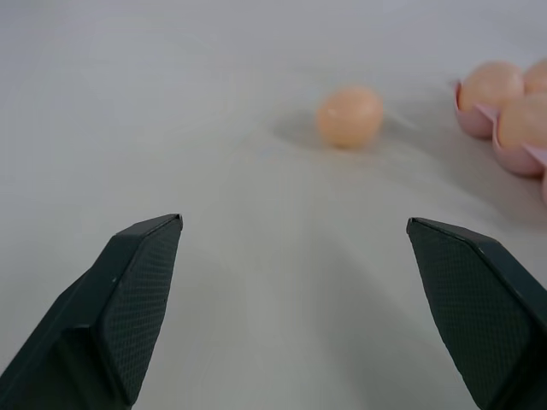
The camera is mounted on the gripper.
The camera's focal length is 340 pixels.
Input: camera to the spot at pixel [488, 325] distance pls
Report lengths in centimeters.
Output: 6.7 centimeters.
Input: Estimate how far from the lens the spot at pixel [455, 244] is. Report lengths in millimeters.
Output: 78 millimeters.
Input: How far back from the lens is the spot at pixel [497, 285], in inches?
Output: 2.5 inches.
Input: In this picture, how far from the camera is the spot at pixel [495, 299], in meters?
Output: 0.065 meters.
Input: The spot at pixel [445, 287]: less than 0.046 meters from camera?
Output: Nope.
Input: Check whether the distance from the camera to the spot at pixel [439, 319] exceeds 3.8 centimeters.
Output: Yep.
